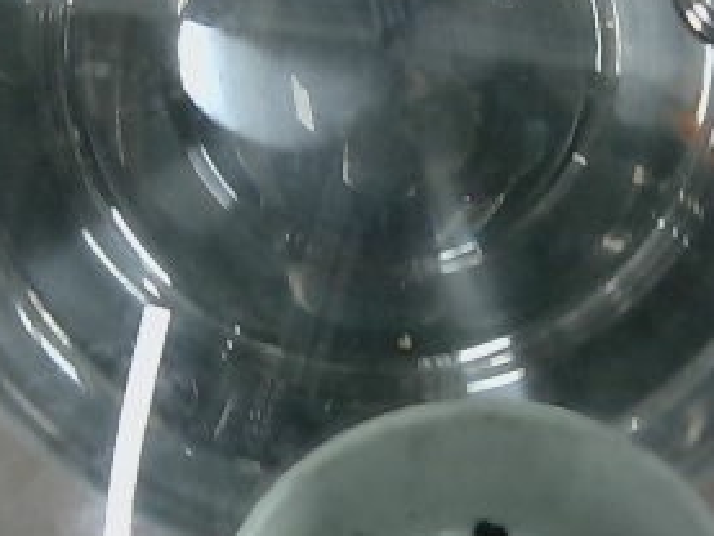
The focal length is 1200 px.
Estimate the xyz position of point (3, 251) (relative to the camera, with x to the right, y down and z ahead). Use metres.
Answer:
(-0.083, -0.004, 0.285)

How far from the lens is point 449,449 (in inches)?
6.06

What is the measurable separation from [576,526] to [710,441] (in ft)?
0.542

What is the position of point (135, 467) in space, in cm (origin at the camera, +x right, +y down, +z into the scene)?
(-5.6, 5.1, 30.9)

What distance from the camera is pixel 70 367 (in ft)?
0.982

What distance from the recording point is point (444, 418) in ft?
0.516

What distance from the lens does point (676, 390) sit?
309 mm

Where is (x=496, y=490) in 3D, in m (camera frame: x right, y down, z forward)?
(0.017, 0.028, 0.150)

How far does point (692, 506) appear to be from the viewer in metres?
0.160

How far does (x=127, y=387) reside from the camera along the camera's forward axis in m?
0.310

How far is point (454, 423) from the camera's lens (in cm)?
15.6

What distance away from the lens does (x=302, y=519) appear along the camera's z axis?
15.5 cm

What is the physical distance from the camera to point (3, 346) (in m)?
0.286
